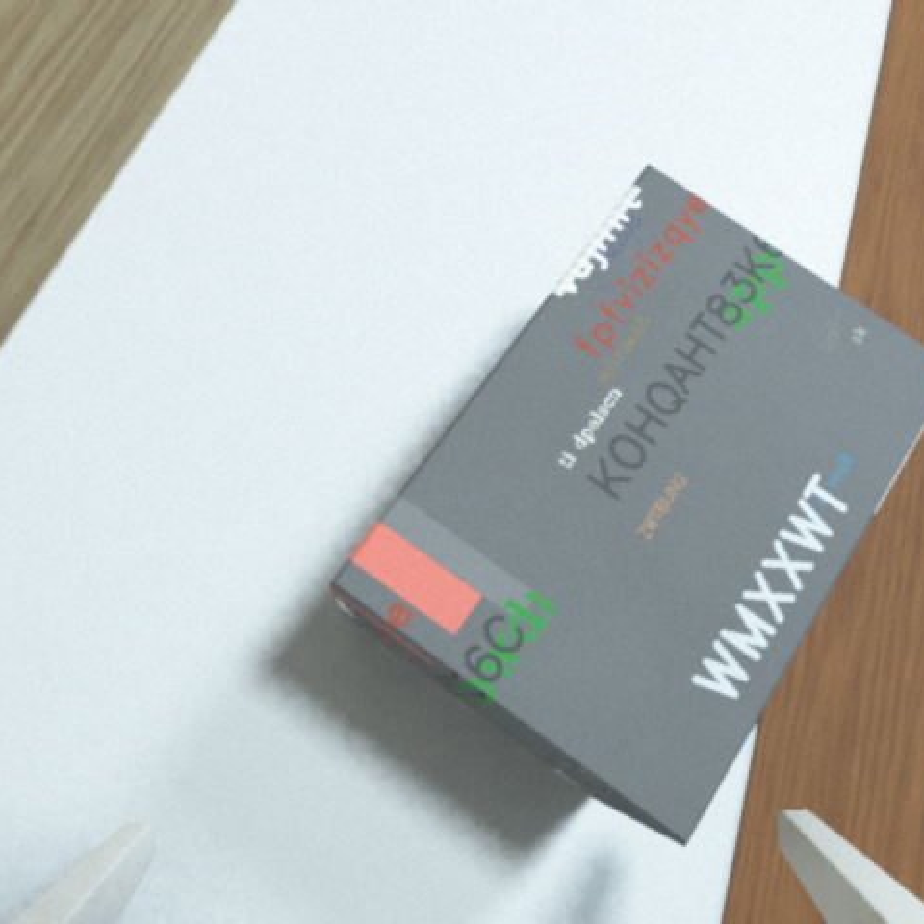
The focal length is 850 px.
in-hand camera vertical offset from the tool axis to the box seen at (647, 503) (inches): up 1.9
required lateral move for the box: right
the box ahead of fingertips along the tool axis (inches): 0.5
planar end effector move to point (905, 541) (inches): right 4.1; up 1.3
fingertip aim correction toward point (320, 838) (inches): left 1.2; down 0.9
